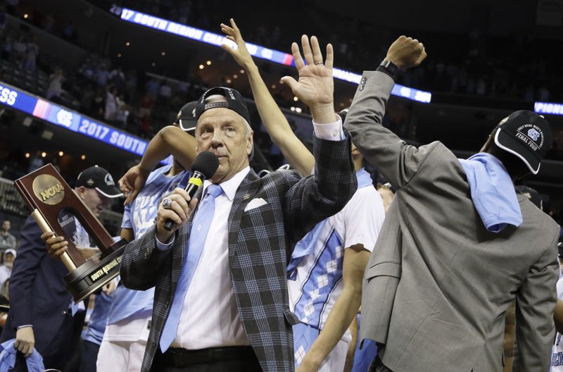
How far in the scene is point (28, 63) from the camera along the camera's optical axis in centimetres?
1919

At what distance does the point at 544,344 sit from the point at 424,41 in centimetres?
2906

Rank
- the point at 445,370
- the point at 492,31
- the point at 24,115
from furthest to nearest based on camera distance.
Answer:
the point at 492,31, the point at 24,115, the point at 445,370

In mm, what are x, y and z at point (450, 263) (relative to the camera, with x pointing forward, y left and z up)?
(2393, -589, -271)

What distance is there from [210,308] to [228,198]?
1.42ft

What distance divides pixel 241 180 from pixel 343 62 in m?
25.1

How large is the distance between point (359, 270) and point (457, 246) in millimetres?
632

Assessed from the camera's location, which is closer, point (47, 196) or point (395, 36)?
point (47, 196)

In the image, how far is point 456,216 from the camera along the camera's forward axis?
8.03ft

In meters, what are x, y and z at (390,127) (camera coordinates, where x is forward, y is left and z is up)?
(25.39, -4.04, 2.15)

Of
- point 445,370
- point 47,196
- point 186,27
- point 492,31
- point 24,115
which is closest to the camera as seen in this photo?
point 445,370

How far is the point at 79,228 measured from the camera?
3896mm

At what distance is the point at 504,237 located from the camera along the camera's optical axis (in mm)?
2465

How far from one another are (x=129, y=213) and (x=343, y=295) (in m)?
1.49

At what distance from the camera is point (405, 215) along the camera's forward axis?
2498 millimetres

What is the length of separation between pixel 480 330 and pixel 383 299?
0.35 metres

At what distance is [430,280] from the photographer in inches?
93.0

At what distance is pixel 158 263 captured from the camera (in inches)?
94.1

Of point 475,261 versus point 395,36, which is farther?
point 395,36

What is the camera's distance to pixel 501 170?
8.37 ft

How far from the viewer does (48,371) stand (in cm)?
381

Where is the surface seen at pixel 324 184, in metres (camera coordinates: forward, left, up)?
(2.21, -0.14, 0.01)

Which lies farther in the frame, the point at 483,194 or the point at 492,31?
the point at 492,31
